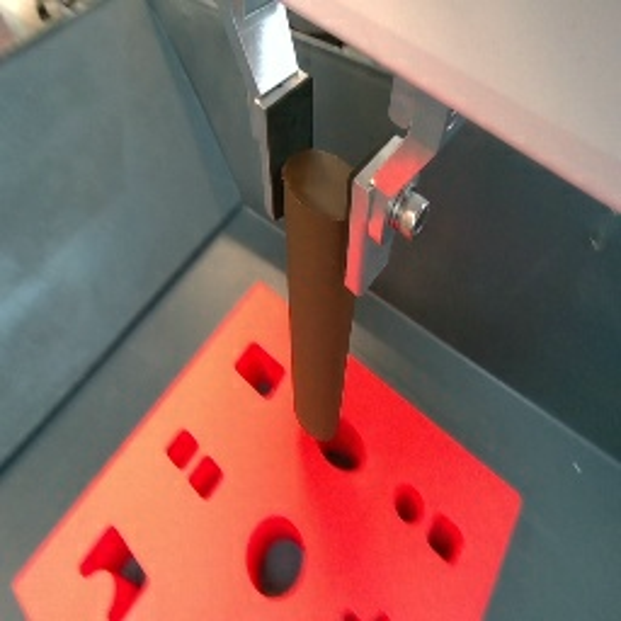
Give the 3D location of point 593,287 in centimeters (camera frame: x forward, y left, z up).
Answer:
(26.1, -20.2, 1.2)

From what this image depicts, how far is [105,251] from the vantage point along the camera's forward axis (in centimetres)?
36.5

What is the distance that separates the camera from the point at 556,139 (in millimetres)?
61

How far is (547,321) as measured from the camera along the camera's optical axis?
0.943ft

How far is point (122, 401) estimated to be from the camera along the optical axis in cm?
33.9

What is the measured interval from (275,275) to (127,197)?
160mm

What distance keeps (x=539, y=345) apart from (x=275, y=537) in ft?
0.76

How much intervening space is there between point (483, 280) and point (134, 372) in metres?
0.31

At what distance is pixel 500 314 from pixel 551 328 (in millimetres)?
36

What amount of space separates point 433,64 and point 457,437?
0.28 m

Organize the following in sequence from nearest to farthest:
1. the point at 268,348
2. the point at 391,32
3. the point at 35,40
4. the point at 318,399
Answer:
the point at 391,32
the point at 318,399
the point at 268,348
the point at 35,40

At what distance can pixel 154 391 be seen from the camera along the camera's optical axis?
342 mm

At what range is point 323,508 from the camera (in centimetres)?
24.2

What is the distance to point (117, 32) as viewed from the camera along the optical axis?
390 mm

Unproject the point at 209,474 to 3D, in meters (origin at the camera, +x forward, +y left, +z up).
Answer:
(0.271, 0.067, -0.088)

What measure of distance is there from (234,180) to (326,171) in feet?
1.06

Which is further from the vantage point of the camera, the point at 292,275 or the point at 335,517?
the point at 335,517

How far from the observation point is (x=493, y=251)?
0.29 metres

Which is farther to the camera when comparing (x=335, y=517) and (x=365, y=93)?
(x=365, y=93)

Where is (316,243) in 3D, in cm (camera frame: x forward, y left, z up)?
(13.8, -0.5, 1.8)

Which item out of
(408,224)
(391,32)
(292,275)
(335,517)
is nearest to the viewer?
(391,32)

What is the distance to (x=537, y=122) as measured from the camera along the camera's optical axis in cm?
6.2

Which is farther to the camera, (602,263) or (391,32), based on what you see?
(602,263)
